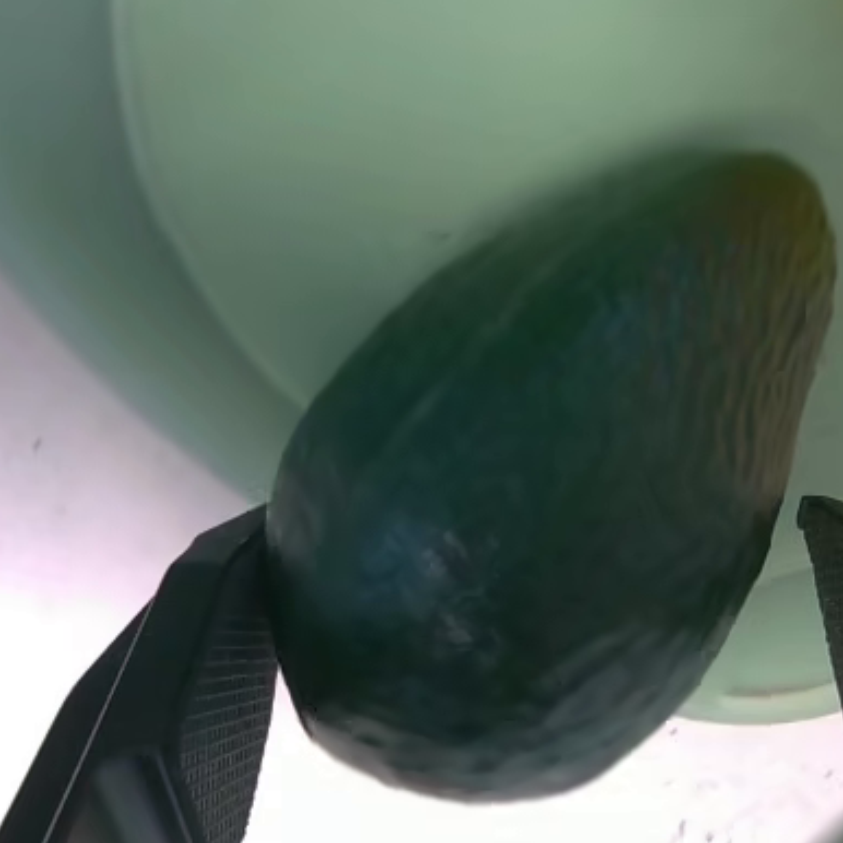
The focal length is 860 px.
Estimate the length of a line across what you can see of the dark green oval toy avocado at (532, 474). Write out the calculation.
Physical size ≈ 9.0 cm
Edges: (441, 796), (621, 164)
Size in the image = √((621 - 441)² + (796 - 164)²) = 657 px
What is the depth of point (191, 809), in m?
0.081
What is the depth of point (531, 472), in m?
0.093
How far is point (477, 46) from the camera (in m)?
0.117
